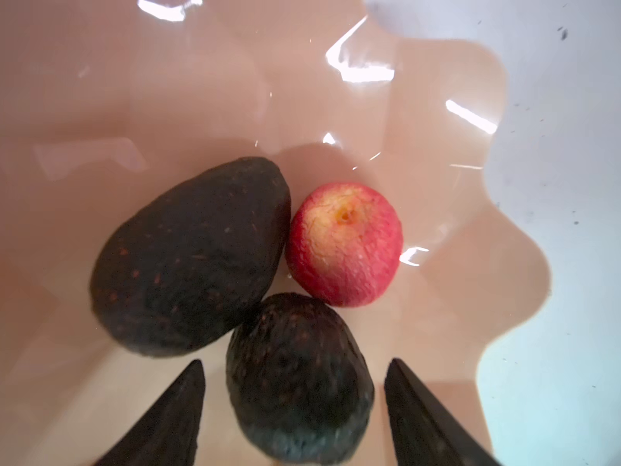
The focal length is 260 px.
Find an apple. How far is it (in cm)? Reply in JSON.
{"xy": [344, 248], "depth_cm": 10.4}
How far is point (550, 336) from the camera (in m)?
0.237
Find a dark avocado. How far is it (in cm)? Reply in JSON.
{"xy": [186, 266], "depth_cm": 8.5}
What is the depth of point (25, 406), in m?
0.092
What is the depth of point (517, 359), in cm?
22.5
